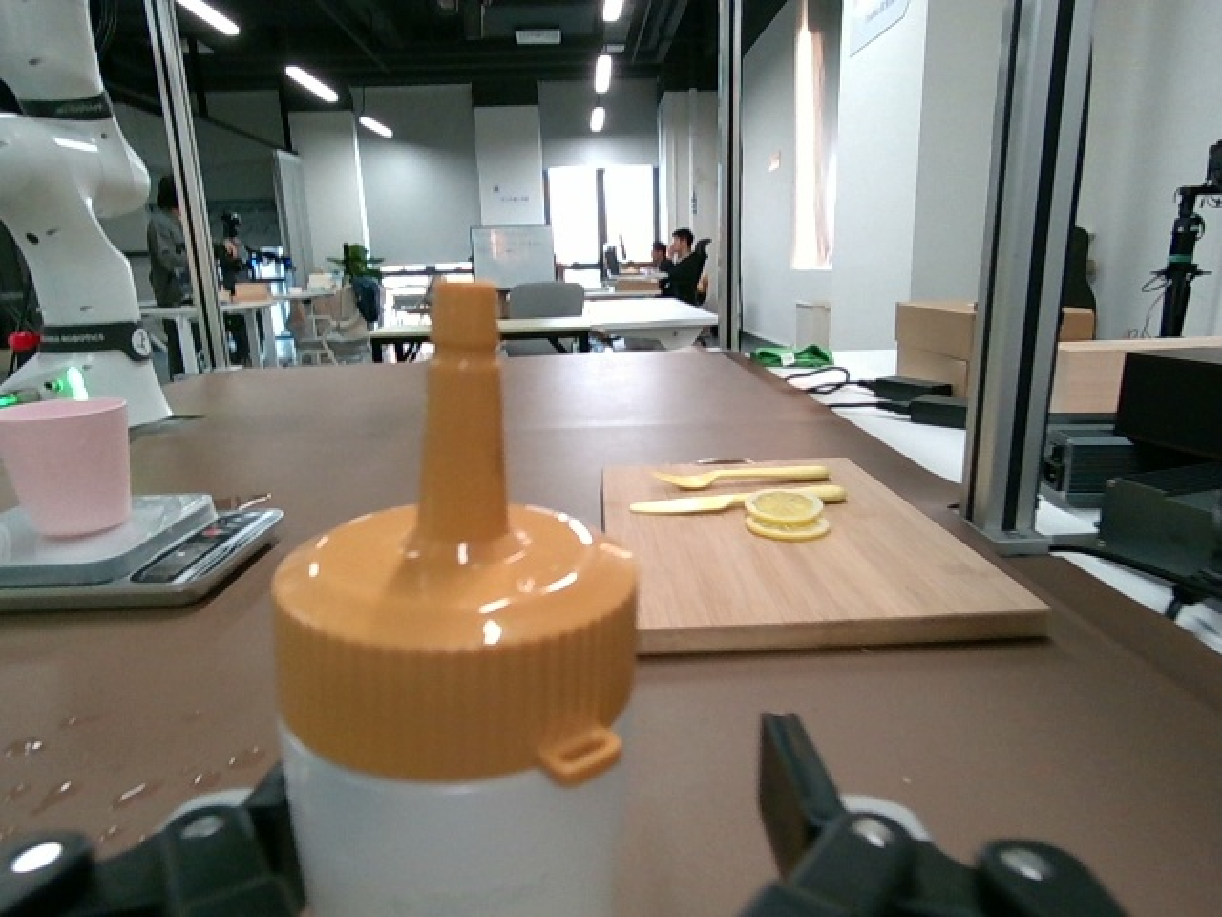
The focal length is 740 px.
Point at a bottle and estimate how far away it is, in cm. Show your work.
Position in the image: (453, 631)
Endpoints: (273, 599), (636, 599)
Span in pixels = 636 - 273 = 363 px
Actual span: about 4.7 cm
Distance from the camera = focal length * actual span / span in pixels = 740 * 4.7 / 363 = 9.6 cm
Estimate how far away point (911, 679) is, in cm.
36.8
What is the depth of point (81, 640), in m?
0.431
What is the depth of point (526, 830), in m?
0.093
